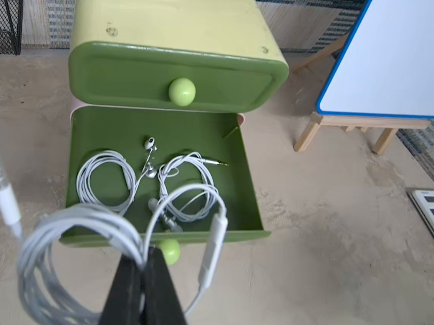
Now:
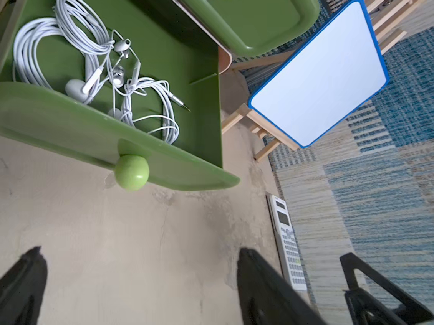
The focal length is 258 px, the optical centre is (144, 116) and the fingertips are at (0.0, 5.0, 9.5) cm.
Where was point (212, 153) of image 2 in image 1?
[253, 202]
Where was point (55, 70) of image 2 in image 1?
[107, 190]
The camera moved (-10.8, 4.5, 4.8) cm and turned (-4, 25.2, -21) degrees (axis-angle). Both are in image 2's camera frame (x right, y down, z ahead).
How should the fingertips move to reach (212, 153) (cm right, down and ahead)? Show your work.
Match in image 1: (253, 202)
Lens distortion: small
Corrected for the turn = (253, 202) rotated by (4, -25.2, 21) degrees = (104, 189)
Disparity in x = 104 - 212 = -108 px
Pixels from centre = 104 - 144 = -40 px
Depth = (focal length * move right - pixels from centre * move ahead) / disparity = (258 * (-10.8) - (-40) * 4.8) / (-108) = (-2786.4 - (-192)) / (-108) = -2594.4 / (-108) = 24.0 cm
Right of the camera ≈ 6.4 cm
Down from the camera ≈ 3.3 cm
From the fingertips = (right, down, depth) - fingertips = (6.4, 3.3, 24.0) - (0.0, 5.0, 9.5) = (6.4, -1.7, 14.5) cm
Is that point where the fingertips would close? no
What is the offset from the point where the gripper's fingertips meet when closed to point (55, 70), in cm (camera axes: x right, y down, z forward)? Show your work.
Match in image 1: (107, 190)
Lens distortion: small
Corrected for the turn = (107, 190) rotated by (4, -25.2, 21) degrees = (-49, 139)
Disparity in x = -49 - 55 = -104 px
Pixels from centre = -49 - 144 = -193 px
Depth = (focal length * move right - pixels from centre * move ahead) / disparity = (258 * (-10.8) - (-193) * 4.8) / (-104) = (-2786.4 - (-926.4)) / (-104) = -1860 / (-104) = 17.9 cm
Right of the camera ≈ -6.1 cm
Down from the camera ≈ -3.0 cm
From the fingertips = (right, down, depth) - fingertips = (-6.1, -3.0, 17.9) - (0.0, 5.0, 9.5) = (-6.1, -8.0, 8.4) cm
Is that point where the fingertips would close? no
